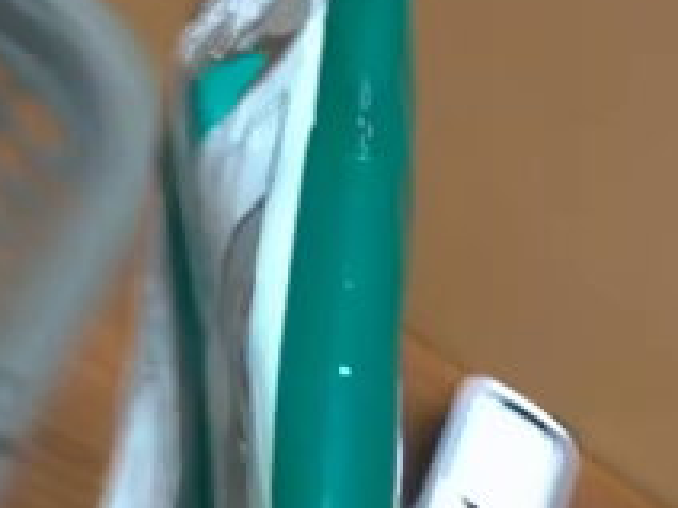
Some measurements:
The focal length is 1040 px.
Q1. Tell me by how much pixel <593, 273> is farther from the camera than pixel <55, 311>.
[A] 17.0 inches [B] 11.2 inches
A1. [A] 17.0 inches

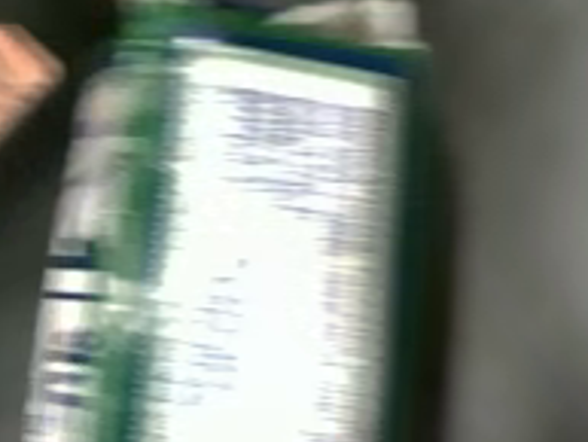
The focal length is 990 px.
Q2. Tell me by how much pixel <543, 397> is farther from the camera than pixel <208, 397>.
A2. 1.1 inches.

